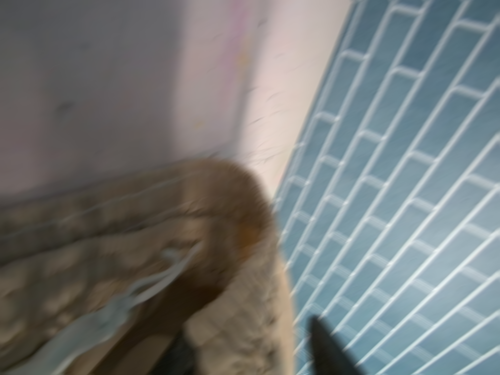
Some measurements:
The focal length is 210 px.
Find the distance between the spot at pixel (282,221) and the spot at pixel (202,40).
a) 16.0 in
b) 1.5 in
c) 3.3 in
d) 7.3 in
a

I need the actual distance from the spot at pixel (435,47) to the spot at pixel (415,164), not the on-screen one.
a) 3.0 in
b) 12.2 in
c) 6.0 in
c

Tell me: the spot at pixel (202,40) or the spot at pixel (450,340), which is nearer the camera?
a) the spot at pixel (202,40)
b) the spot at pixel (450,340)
a

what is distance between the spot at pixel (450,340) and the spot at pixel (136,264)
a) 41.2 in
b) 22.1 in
b

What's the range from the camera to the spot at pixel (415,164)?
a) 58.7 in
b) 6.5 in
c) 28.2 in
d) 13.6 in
d

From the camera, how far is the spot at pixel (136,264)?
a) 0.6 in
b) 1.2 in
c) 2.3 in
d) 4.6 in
d

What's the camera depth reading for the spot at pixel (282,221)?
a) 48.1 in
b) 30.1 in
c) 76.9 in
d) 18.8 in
d

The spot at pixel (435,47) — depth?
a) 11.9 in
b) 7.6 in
a

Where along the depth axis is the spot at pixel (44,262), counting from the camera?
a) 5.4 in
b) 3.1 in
b

